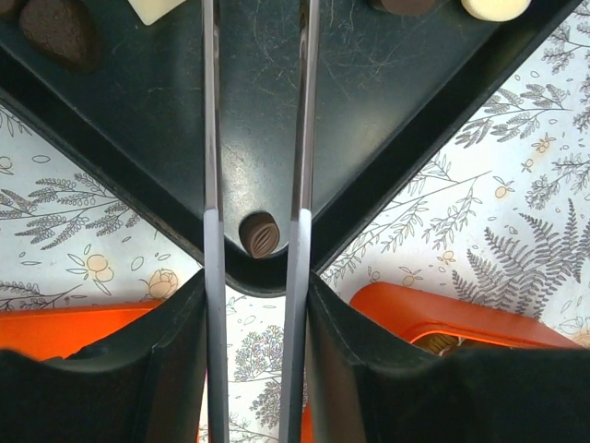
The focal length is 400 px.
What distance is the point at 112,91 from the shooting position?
19.0cm

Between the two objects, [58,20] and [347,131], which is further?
[347,131]

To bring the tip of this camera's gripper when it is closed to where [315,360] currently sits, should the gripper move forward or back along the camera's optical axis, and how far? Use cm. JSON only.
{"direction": "back", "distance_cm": 4.5}

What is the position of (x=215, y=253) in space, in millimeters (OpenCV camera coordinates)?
(-25, 10, 121)

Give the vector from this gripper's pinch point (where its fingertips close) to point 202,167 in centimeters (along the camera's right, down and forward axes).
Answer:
(-3.7, -5.0, 6.5)

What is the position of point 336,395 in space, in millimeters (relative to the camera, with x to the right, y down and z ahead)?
(8, 33, 76)

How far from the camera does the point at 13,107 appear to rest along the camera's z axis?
158mm

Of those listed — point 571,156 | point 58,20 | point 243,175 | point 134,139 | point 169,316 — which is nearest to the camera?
point 169,316

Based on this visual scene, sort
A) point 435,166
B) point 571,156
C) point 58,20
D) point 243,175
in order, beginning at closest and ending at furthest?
point 58,20, point 243,175, point 435,166, point 571,156

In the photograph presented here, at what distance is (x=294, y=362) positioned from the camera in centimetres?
11.9

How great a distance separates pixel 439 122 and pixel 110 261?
204mm

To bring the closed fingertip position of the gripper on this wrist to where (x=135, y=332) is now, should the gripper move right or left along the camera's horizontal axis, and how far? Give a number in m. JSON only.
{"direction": "left", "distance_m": 0.021}

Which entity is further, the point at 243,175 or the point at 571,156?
the point at 571,156

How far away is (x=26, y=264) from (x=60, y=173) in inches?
2.09

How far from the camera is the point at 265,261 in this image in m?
0.24

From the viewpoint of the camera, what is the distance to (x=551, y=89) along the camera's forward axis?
0.901ft

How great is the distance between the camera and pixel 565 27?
0.867ft

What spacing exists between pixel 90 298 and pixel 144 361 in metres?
0.18

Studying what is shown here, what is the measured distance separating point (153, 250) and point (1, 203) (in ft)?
0.26

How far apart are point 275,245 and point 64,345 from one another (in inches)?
5.20

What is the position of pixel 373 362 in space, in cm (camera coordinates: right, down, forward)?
(1.3, 2.4, 6.8)

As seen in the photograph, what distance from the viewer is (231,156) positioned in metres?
0.22

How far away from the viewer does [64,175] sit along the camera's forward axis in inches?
7.64

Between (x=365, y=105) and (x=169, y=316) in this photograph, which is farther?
(x=365, y=105)

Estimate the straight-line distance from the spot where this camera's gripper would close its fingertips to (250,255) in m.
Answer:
0.09

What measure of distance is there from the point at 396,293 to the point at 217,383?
167mm

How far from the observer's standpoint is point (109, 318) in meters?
0.21
